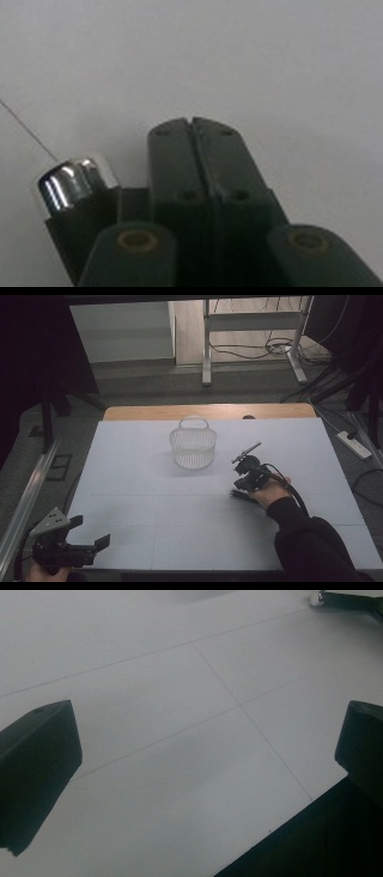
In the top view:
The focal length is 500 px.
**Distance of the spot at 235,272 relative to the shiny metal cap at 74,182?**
34 millimeters

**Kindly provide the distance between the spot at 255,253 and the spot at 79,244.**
31 millimeters

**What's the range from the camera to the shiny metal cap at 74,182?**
91 millimeters

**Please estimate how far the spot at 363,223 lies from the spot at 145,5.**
78 millimeters

